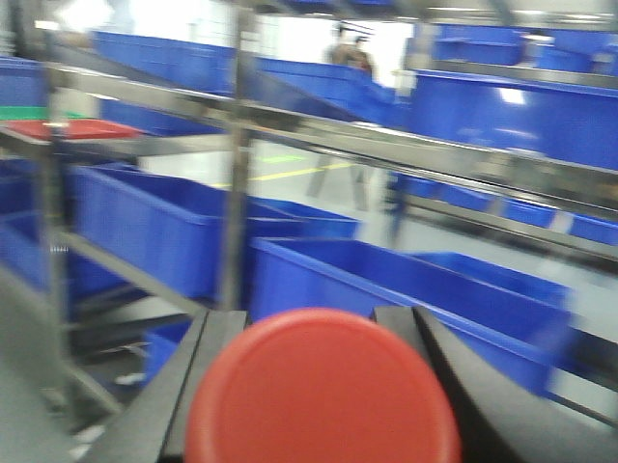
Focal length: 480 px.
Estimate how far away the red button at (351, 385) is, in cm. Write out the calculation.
Real size ≈ 3.7 cm
Edges: (199, 385), (439, 385)
Apparent size = 439 - 199 = 240 px
Distance = focal length · real size / apparent size = 480 · 3.7 / 240 = 7.4 cm
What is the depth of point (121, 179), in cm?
128.3
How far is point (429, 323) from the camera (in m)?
0.107
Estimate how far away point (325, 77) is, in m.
1.198
